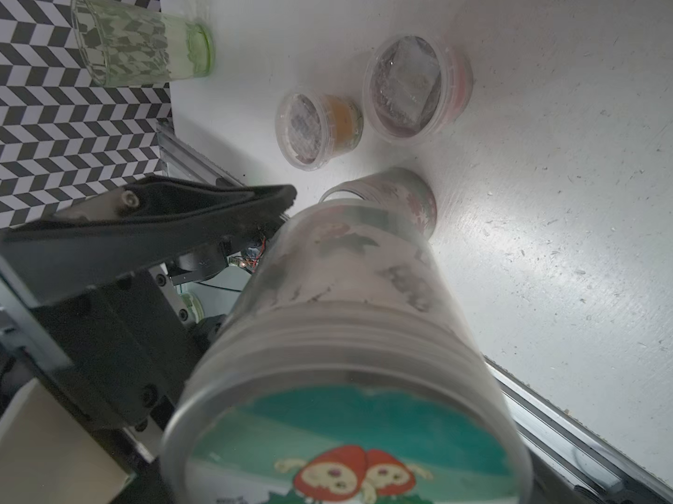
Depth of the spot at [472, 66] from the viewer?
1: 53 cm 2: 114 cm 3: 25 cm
3
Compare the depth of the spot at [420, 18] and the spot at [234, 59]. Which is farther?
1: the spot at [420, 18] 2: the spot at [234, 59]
2
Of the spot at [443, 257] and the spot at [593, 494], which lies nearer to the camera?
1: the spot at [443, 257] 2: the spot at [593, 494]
2
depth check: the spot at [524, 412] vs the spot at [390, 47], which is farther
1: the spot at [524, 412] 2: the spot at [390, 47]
1
